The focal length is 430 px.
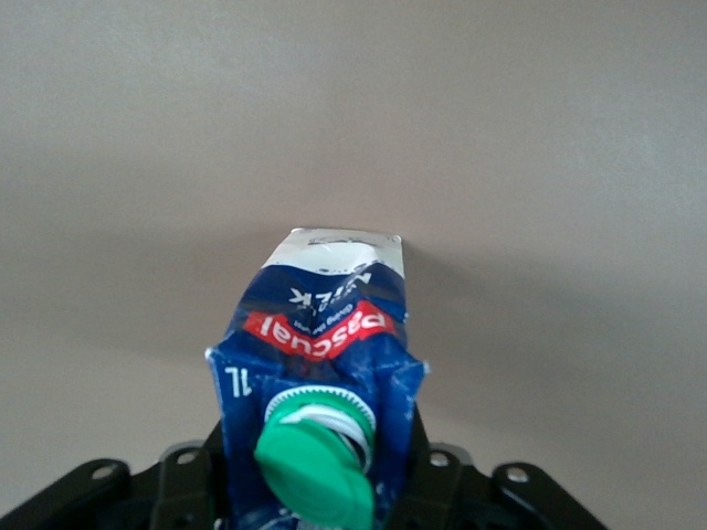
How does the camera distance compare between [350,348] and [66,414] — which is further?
[66,414]

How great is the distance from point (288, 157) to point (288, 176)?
12mm

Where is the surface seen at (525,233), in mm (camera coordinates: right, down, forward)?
(113, -22, 286)

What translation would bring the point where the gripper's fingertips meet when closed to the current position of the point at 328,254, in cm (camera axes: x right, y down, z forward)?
(-0.2, -6.5, 3.5)

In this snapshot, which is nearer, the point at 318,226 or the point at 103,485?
the point at 103,485

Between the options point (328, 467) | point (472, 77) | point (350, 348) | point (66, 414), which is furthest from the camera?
point (66, 414)

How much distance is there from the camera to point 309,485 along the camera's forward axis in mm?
105

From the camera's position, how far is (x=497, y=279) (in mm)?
295

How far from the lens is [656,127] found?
0.266 metres

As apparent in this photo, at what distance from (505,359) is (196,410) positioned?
0.238 metres

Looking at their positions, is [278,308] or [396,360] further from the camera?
[278,308]

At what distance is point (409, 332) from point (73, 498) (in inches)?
9.17

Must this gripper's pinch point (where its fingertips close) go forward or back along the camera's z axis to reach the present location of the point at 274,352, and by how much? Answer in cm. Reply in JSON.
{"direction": "back", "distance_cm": 4.5}

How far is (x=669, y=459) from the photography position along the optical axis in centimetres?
32.4

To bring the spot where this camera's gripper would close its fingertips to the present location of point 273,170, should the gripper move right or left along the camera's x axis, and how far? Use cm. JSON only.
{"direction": "left", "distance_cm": 4.4}

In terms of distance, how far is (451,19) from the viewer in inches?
10.08

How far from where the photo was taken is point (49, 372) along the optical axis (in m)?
0.328

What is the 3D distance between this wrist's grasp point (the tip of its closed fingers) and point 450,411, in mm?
184

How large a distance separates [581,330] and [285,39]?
278 millimetres

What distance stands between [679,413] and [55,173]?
47.8cm

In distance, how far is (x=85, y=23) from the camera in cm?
26.5

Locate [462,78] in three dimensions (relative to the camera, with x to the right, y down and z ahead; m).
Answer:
(0.066, -0.117, 0.264)

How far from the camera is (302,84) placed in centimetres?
26.9

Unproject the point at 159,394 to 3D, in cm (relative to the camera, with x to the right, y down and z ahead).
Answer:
(-15.2, 9.9, 32.8)

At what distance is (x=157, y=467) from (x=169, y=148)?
223 mm

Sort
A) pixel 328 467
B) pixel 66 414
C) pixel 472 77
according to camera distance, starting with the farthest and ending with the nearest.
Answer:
pixel 66 414, pixel 472 77, pixel 328 467

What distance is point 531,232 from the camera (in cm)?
28.6
